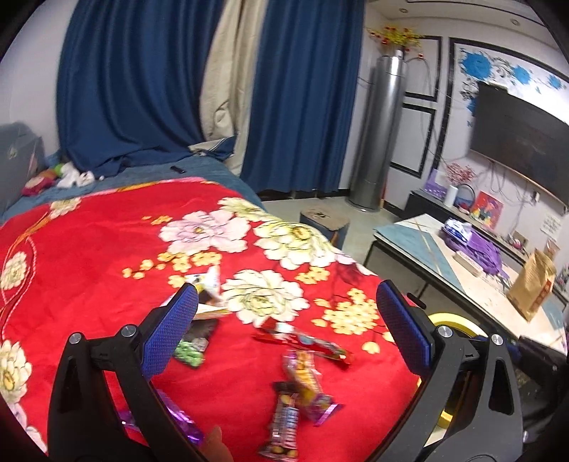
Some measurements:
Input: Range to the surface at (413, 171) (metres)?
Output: 2.09
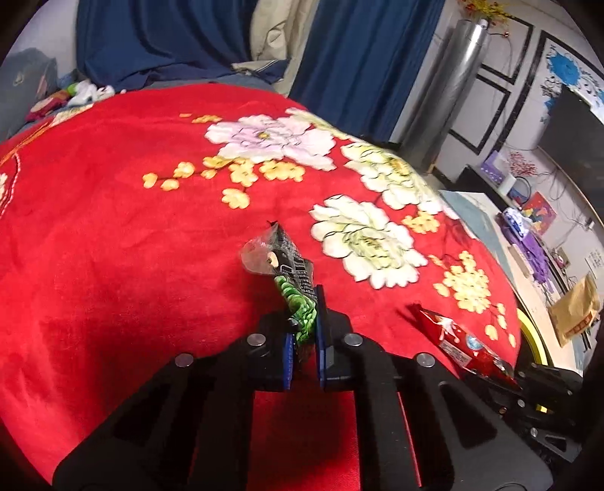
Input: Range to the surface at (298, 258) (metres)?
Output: 0.12
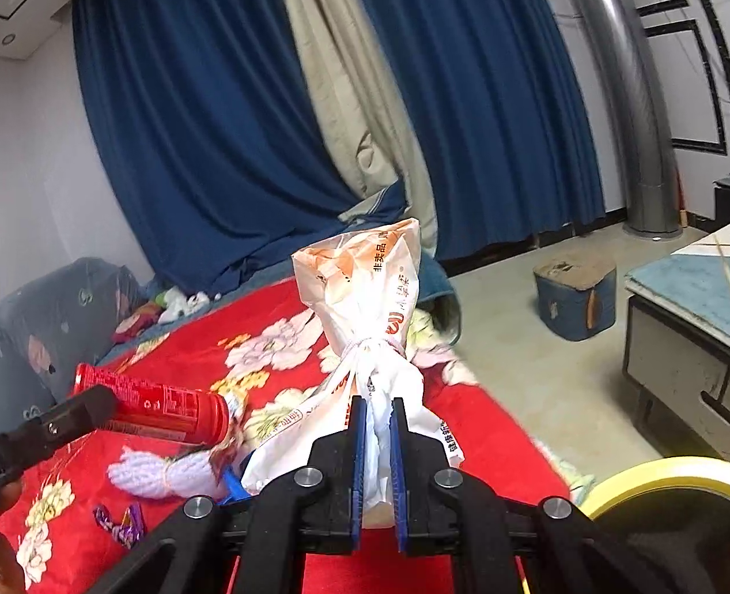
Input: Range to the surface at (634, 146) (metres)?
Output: 1.48
